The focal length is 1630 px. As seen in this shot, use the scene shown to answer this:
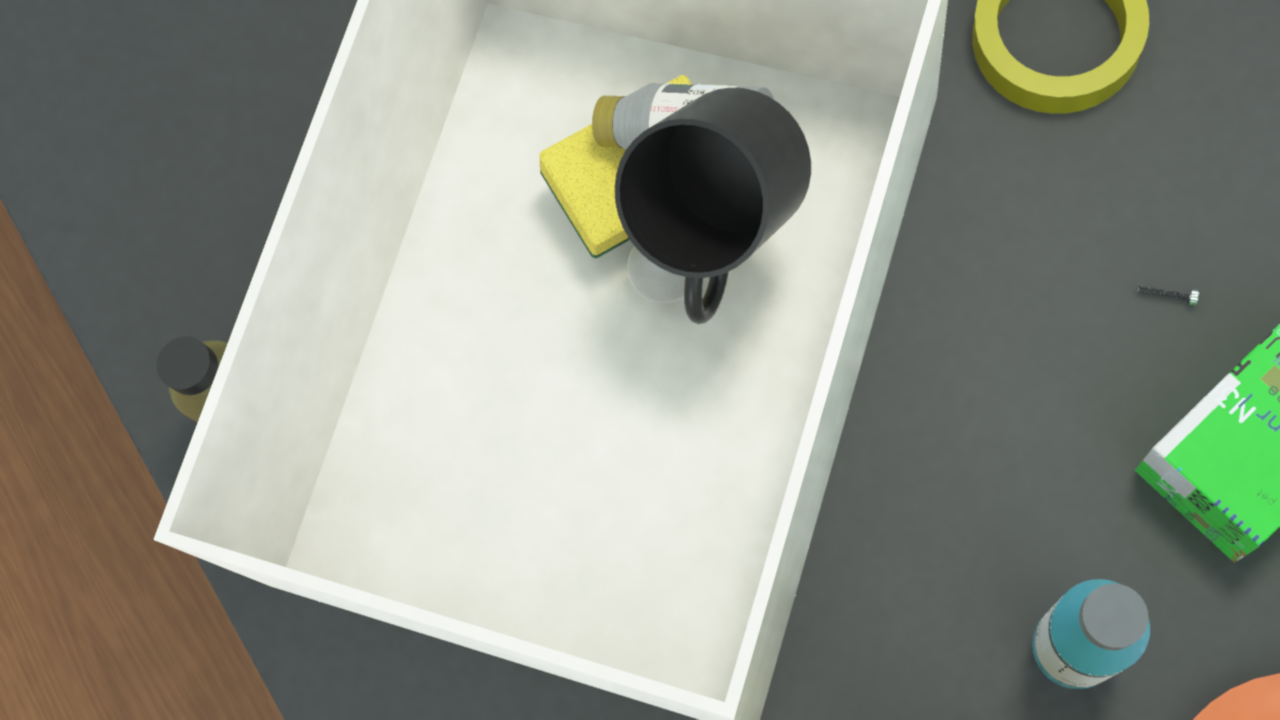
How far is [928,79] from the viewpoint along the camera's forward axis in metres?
0.894

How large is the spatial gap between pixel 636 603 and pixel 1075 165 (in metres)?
0.370

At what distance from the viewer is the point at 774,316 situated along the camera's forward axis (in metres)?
0.972

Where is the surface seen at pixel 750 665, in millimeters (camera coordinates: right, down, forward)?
(52, 143, 761)

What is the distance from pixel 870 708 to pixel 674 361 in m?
0.231

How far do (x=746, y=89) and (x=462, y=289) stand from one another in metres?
0.233

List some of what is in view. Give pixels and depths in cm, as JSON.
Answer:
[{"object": "bolt", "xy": [1189, 297], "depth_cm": 94.0}]

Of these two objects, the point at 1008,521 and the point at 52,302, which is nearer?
the point at 1008,521

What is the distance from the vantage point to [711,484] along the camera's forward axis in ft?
3.115

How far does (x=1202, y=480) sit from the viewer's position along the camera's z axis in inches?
33.82

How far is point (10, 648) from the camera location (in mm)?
1653

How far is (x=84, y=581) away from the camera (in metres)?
1.663

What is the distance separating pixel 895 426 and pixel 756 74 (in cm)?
24.0

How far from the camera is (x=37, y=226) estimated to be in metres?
1.054

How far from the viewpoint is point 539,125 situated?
1.025 metres

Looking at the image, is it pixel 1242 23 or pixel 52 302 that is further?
pixel 52 302

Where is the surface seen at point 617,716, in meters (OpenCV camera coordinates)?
(-0.013, 0.202, 0.923)

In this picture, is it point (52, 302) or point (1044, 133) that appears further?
point (52, 302)
